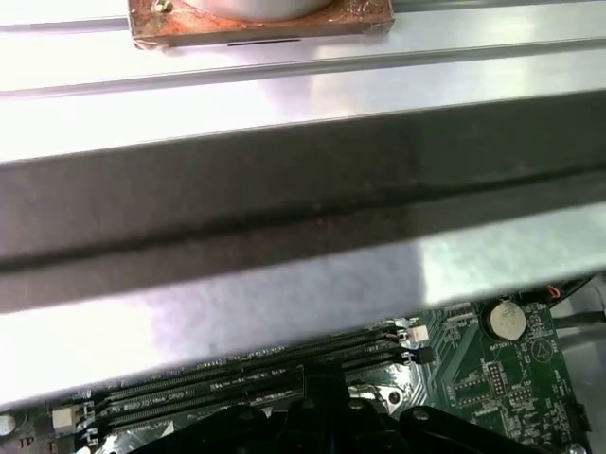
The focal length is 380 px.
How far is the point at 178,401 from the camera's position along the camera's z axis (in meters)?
0.163

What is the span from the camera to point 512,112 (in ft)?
0.123

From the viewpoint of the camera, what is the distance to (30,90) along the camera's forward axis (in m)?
0.198

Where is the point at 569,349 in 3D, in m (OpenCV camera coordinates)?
(0.153, 0.068, 0.212)

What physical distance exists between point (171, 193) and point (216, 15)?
223 mm

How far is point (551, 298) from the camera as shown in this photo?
0.180m

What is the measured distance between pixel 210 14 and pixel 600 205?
0.752 feet

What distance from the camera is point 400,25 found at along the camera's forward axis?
24.1cm

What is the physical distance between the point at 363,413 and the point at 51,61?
231 mm

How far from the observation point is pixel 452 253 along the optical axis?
3.5 cm

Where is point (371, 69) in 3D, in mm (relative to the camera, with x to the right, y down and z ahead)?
(44, -101, 233)

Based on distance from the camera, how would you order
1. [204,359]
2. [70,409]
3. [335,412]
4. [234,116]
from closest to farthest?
1. [204,359]
2. [335,412]
3. [70,409]
4. [234,116]

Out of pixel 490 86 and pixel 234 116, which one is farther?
pixel 490 86

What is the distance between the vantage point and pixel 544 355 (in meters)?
0.193

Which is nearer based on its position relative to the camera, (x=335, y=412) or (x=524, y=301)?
(x=335, y=412)

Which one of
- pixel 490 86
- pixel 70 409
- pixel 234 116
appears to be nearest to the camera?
pixel 70 409

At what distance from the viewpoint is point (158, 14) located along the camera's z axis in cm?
20.9

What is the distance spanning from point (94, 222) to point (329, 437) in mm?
89

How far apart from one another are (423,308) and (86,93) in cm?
22.8

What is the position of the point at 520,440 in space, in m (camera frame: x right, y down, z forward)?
(0.108, 0.103, 0.183)

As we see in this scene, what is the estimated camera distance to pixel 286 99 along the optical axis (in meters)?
0.220

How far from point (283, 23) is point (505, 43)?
0.150m

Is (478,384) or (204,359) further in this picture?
(478,384)
